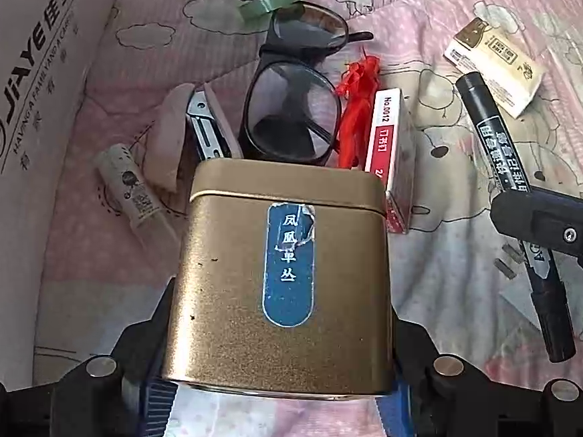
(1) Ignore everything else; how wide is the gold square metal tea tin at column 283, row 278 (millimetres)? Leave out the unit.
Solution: 43
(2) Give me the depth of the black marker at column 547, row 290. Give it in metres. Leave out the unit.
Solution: 0.138
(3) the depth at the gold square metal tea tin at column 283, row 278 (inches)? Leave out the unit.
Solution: 3.1
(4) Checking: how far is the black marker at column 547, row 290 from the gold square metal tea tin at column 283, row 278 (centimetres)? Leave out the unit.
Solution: 12.7
